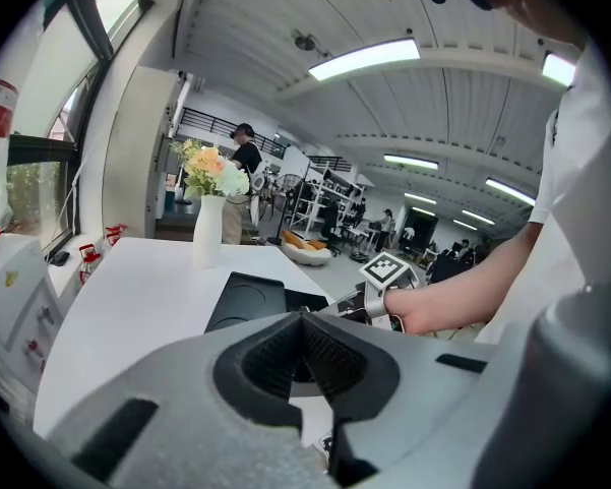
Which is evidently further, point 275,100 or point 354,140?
point 354,140

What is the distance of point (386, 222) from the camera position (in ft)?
15.716

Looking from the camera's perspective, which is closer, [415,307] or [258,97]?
[415,307]

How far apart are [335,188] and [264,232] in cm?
216.1

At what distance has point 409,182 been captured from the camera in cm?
451.6

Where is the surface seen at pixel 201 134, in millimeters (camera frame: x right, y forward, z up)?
(-4394, 4851, 4670)

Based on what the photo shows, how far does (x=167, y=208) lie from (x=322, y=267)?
295.5 cm

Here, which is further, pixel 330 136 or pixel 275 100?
pixel 330 136

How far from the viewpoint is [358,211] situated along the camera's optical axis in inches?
186.54

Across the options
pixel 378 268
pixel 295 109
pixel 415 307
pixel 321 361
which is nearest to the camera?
pixel 321 361

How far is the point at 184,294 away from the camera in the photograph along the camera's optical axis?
316 mm

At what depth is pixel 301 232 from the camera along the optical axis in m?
3.865

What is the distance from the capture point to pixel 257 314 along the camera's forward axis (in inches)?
10.55

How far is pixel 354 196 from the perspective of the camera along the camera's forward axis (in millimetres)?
4530

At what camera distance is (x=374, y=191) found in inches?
211.77

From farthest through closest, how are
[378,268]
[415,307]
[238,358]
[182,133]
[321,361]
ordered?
[182,133]
[378,268]
[415,307]
[321,361]
[238,358]

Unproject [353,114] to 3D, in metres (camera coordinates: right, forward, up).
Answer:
(0.941, 2.331, 2.483)

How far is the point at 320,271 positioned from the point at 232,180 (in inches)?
92.29

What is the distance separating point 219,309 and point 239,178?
0.327 metres

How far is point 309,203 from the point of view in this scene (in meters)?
3.854

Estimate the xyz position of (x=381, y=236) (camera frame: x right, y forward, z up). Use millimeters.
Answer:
(2679, 5102, 272)

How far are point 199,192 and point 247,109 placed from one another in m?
7.303

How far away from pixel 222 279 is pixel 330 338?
1.489 ft
